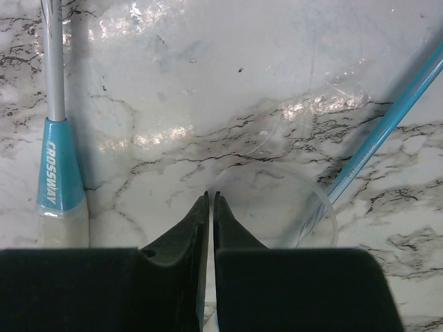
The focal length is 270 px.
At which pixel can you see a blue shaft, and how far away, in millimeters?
[388,124], 121 millimeters

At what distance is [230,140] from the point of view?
136 mm

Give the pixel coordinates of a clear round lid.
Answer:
(277, 208)

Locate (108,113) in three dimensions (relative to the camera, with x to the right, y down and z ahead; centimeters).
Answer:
(-5.6, -2.6, 13.3)

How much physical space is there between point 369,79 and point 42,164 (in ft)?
0.511

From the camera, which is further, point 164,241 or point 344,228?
point 344,228

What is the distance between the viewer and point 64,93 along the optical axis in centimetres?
12.9

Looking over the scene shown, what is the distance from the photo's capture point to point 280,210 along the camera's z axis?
0.504 ft

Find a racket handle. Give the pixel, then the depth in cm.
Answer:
(59,187), 13.3 cm

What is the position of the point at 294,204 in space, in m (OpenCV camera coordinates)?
(0.040, 0.021, 0.151)

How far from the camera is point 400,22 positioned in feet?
0.350

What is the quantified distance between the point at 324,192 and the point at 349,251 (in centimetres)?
11.8

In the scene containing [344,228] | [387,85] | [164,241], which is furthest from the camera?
[344,228]

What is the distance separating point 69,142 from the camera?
129 millimetres

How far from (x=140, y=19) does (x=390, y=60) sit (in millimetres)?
106

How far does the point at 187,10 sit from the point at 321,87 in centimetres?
6.6

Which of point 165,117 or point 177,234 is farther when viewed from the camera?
point 165,117

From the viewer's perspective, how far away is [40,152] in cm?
14.6

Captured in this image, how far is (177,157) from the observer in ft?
0.467

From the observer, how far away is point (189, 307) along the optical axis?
0.070 metres
